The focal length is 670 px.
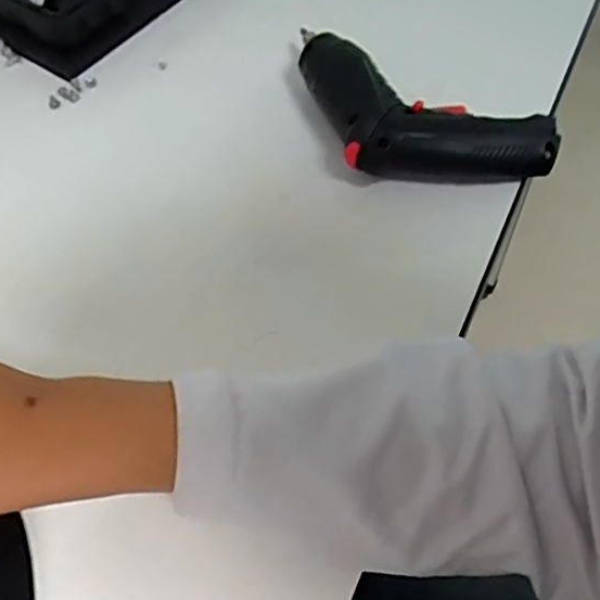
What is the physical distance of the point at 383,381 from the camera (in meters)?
0.25

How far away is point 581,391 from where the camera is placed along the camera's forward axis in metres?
0.26

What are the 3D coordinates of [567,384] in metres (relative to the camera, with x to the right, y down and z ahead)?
(0.108, 0.034, 0.267)

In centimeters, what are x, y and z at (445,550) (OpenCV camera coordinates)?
(5.8, 10.1, 26.7)

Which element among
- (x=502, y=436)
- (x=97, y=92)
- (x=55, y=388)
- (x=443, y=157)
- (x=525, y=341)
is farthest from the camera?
(x=525, y=341)

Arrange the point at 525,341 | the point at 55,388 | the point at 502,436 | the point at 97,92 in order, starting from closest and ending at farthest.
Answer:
the point at 55,388 → the point at 502,436 → the point at 97,92 → the point at 525,341

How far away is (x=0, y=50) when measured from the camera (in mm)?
488

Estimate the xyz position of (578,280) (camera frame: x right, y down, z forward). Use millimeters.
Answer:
(620, -43, 1474)

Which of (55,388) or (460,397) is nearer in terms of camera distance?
(55,388)

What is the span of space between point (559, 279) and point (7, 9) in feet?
4.23

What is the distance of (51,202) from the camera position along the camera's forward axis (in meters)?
0.41

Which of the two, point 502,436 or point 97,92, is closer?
point 502,436

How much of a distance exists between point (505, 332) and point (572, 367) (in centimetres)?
137.7

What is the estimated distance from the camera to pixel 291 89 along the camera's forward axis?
0.46m

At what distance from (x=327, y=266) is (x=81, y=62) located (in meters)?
0.24

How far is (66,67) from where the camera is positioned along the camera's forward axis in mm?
476

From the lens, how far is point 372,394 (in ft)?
0.80

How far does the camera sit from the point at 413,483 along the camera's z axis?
247 millimetres

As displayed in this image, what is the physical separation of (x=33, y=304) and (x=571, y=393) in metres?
0.28

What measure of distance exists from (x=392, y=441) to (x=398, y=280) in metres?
0.18

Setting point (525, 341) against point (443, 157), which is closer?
point (443, 157)

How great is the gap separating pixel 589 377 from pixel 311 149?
23.7 centimetres

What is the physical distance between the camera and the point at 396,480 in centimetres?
24.5
